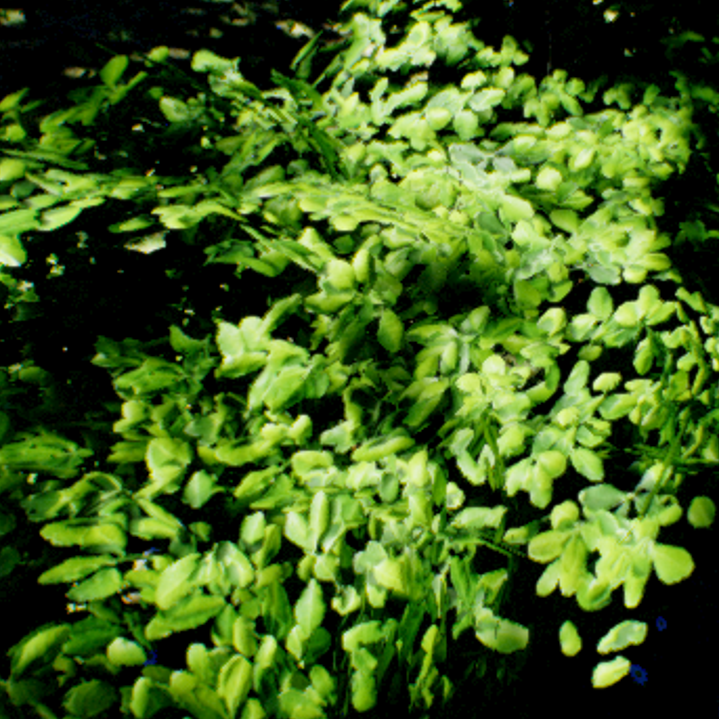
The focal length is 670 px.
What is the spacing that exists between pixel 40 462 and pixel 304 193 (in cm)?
70

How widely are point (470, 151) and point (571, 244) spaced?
0.31 meters

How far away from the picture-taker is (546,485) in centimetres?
116

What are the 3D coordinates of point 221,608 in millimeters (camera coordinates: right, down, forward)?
(-201, 380, 1111)

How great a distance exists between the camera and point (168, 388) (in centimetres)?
131

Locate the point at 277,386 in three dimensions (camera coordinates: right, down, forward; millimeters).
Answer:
(-137, 45, 1258)

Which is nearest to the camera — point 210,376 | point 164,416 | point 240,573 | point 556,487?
point 240,573

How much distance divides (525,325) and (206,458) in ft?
2.25

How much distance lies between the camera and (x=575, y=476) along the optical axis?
1.38 m

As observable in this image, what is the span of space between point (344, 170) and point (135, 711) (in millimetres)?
976

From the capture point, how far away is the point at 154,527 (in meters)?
1.13

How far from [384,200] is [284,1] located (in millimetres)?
5665

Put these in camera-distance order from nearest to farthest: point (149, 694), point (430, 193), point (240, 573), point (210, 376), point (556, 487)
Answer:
point (149, 694)
point (240, 573)
point (556, 487)
point (430, 193)
point (210, 376)

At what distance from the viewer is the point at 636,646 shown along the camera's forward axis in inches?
124

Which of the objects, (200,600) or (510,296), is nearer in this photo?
(200,600)

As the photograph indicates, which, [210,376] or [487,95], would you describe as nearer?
[487,95]

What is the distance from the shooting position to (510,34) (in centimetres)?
202

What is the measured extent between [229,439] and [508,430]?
0.51 m

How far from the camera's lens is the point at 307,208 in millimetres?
1217

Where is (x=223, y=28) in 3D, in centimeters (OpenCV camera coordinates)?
(-113, -286, 589)

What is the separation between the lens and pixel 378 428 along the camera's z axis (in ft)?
4.06

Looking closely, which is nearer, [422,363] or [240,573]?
[240,573]

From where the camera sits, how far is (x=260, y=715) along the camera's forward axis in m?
1.01
